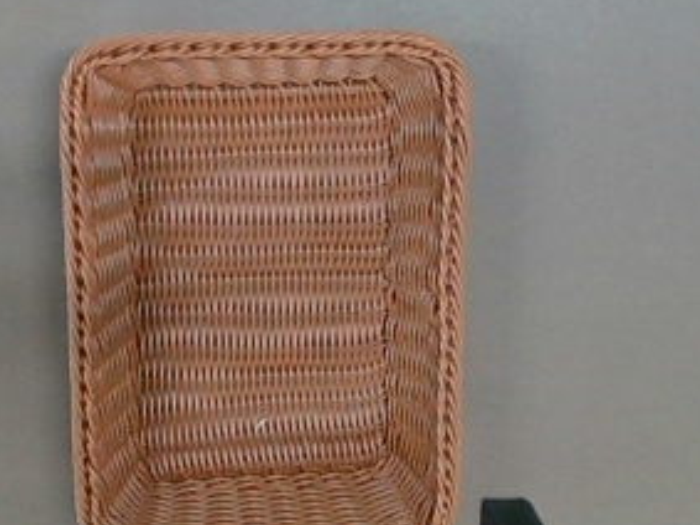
Range to the deep reddish-brown wicker basket near [263, 298]? Tell me briefly.
The distance between the lens and the deep reddish-brown wicker basket near [263, 298] is 65.0 cm.
i need the depth for pixel [674, 13]
Tell me briefly.
The estimated depth of pixel [674, 13] from the camera is 63.5 cm.
Give an estimate of the distance between pixel [431, 357] and pixel [674, 13]. Tell me briefly.
Measured in 3D, the distance from pixel [431, 357] to pixel [674, 13] is 27.6 cm.
